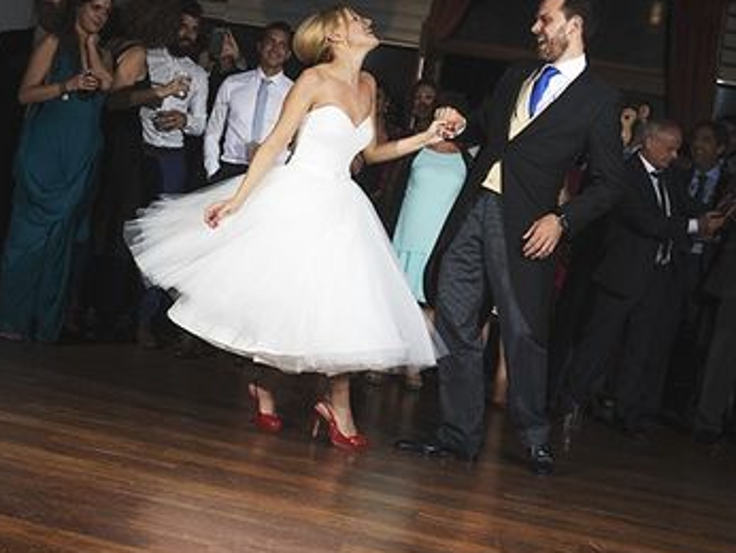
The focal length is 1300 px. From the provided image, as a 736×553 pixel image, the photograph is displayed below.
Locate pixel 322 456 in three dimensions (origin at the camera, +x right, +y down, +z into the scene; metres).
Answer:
(-0.13, 0.51, 3.73)

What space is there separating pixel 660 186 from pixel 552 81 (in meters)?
2.41

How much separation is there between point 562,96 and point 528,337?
2.43 feet

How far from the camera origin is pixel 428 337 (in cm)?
392

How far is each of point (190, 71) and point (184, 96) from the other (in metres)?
0.56

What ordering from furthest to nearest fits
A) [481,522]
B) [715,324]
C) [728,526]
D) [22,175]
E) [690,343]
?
1. [690,343]
2. [715,324]
3. [22,175]
4. [728,526]
5. [481,522]

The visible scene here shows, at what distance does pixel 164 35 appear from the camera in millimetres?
5746

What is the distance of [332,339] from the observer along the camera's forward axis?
372 cm

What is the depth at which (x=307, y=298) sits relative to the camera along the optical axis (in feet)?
12.3

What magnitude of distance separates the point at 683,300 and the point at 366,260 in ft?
11.4

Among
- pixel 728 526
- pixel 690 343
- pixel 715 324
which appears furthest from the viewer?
pixel 690 343

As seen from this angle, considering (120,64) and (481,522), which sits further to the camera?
(120,64)

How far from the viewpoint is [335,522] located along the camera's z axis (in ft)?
9.34

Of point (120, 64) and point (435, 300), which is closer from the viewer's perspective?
point (435, 300)

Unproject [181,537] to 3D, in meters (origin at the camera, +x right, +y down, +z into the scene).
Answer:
(-0.35, 0.48, 2.43)

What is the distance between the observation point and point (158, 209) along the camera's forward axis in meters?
4.10

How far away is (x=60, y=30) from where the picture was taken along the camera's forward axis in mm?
5374

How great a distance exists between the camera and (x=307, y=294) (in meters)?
3.77

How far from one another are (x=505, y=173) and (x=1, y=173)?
10.2ft

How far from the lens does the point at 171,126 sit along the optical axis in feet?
19.2

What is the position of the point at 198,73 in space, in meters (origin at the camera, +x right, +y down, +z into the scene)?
(-0.82, -0.98, 6.24)

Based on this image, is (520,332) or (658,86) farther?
(658,86)

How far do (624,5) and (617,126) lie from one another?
22.6 feet
